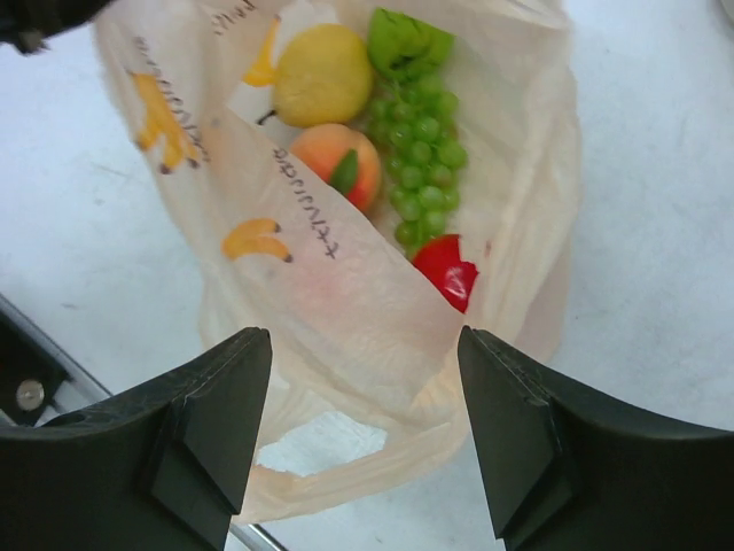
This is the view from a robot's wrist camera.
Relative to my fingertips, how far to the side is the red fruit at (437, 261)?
Right 5.4 centimeters
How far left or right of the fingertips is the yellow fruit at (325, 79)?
Left 2.7 centimeters
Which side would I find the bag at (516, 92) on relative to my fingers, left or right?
Right
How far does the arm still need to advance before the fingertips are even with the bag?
Roughly 26.8 centimeters
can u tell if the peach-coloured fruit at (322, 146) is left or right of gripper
Left
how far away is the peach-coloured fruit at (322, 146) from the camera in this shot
Roughly 32.1 centimeters
